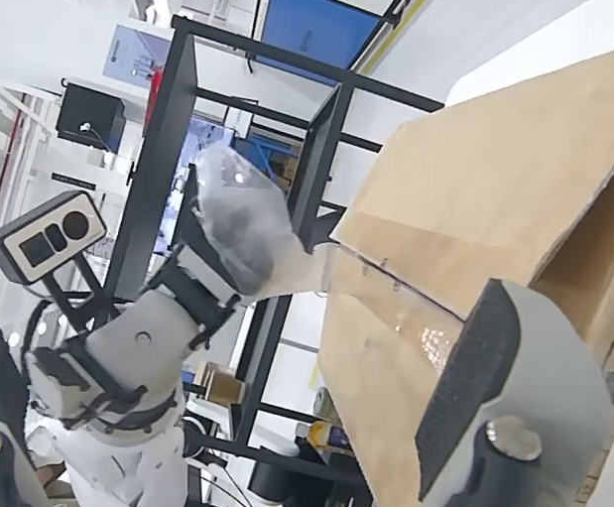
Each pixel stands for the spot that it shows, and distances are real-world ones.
Measure the straight-line distance from the point at (572,88) to the point at (519,316).
=> I'd say 0.169 metres.
By what amount is the point at (592,17) deeper than the point at (173,345)?
=> 0.221 metres more distance.
Who is nearer to the camera, the point at (519,316) or the point at (572,88)?
=> Going with the point at (519,316).
Please give distance of the point at (499,223) from the point at (173,345).
=> It comes to 0.182 metres.
What is the distance between the camera and the point at (499,223)?
=> Maybe 0.225 metres.
Check which of the point at (115,120) and the point at (610,19) is farther from the camera.
=> The point at (115,120) is the more distant one.
